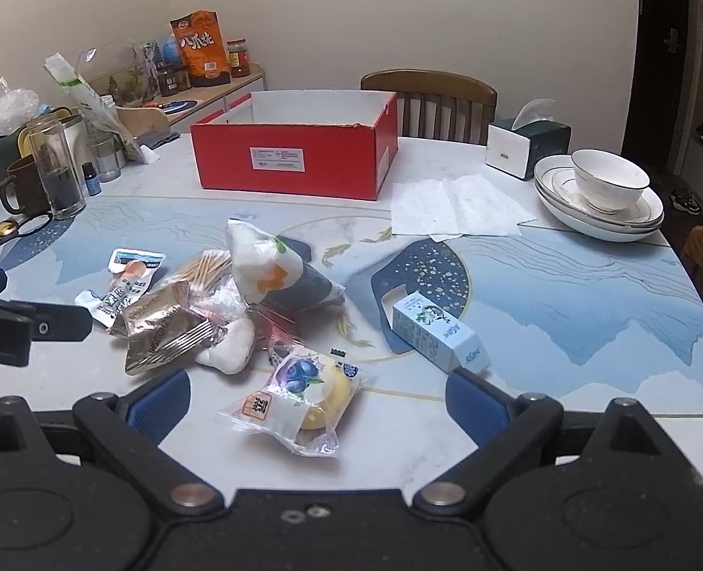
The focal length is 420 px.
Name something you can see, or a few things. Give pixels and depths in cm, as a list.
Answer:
- white stuffed bag [267, 264]: 31.2 cm
- open red box [298, 153]: 55.6 cm
- silver foil snack pack [161, 335]: 32.9 cm
- small blue-white carton [434, 332]: 33.2 cm
- bowl [602, 198]: 45.9 cm
- blueberry bread pack [298, 400]: 26.7 cm

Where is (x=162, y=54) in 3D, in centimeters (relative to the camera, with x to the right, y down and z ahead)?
(-64.8, -80.6, 121.0)

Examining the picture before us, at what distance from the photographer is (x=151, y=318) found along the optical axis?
1.081 ft

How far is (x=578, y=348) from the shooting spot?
351 millimetres

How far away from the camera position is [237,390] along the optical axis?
328 mm

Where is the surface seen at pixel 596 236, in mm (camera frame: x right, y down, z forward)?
(310, -59, 468)

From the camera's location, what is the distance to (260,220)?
548 mm

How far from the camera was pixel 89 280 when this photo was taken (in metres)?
0.450

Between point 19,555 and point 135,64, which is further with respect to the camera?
point 135,64

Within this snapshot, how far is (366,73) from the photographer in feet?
4.244

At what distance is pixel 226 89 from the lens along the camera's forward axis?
1.150 m

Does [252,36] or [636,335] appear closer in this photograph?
[636,335]

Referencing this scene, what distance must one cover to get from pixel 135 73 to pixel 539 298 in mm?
1206

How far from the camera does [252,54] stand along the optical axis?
132.2cm

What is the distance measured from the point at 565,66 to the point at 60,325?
1.450m

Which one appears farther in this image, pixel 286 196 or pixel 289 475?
pixel 286 196

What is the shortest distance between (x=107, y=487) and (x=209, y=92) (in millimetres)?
1308

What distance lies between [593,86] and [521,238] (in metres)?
1.040
